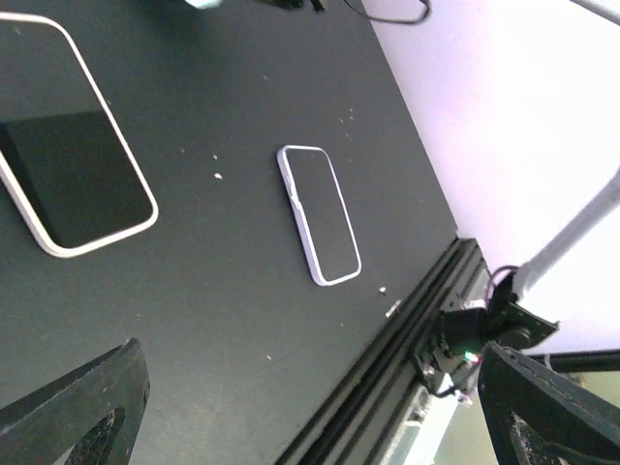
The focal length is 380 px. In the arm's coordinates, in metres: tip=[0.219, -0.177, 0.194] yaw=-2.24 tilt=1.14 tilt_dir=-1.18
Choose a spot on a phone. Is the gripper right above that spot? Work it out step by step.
Phone: at (308, 174)
Where the gripper would land: (73, 395)
Error right in the image ≈ 0.168 m
Error up in the image ≈ 0.228 m
Image right, in the arm's axes = (cos(yaw), sin(yaw)) = (cos(-2.24), sin(-2.24)) = (-0.620, -0.784)
Image up, in the arm's axes = (-sin(yaw), cos(yaw)) = (0.784, -0.620)
Move = error right * image right + error up * image up = 0.168 * (-0.620, -0.784) + 0.228 * (0.784, -0.620) = (0.075, -0.273) m
Target = tip + move = (0.219, -0.177) + (0.075, -0.273) = (0.294, -0.450) m
Distance to move = sqrt(0.075^2 + (-0.273)^2) = 0.283 m
Lined up (within 0.02 m)? 0.283 >= 0.02, so no
